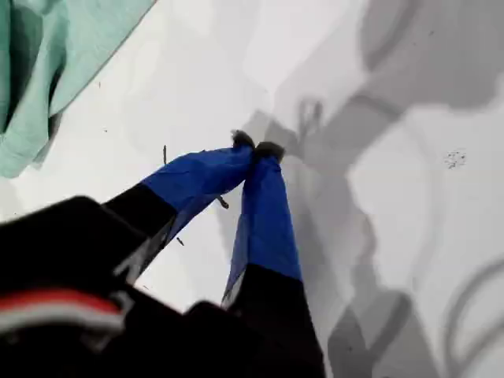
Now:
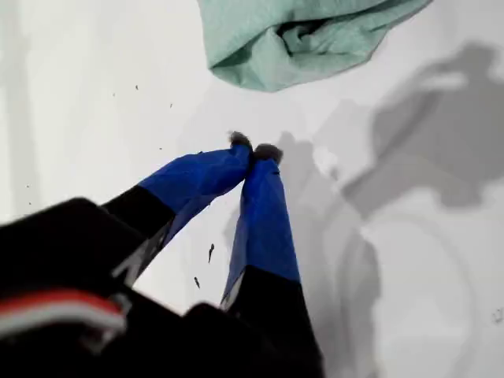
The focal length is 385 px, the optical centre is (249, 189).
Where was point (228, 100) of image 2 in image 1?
[139, 49]
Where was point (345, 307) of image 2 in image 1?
[307, 202]
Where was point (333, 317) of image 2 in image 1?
[300, 217]
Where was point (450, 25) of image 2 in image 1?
out of view
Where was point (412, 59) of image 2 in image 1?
out of view
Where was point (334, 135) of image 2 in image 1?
[237, 35]
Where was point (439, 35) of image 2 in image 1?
out of view
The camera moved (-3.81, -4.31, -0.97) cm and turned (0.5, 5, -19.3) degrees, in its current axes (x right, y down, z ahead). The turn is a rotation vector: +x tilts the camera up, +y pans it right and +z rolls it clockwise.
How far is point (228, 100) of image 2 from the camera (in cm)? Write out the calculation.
Match in image 1: (139, 49)
Lens distortion: small
Without the rotation = (139, 49) rotated by (-0.5, -5, 19.3) degrees = (156, 15)
Disparity in y = 15 − 100 = -85 px
Pixels from centre = 15 − 189 = -174 px
Depth = (focal length × move down − pixels from centre × move ahead) ÷ disparity = (385 × (-4.31) − (-174) × (-0.97)) ÷ (-85) = (-1659.35 − 168.78) ÷ (-85) = -1828.13 ÷ (-85) = 21.5 cm
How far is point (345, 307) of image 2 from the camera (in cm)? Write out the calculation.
Match in image 1: (307, 202)
Lens distortion: small
Without the rotation = (307, 202) rotated by (-0.5, -5, 19.3) degrees = (266, 218)
Disparity in y = 218 − 307 = -89 px
Pixels from centre = 218 − 189 = 29 px
Depth = (focal length × move down − pixels from centre × move ahead) ÷ disparity = (385 × (-4.31) − 29 × (-0.97)) ÷ (-89) = (-1659.35 − (-28.13)) ÷ (-89) = -1631.22 ÷ (-89) = 18.3 cm
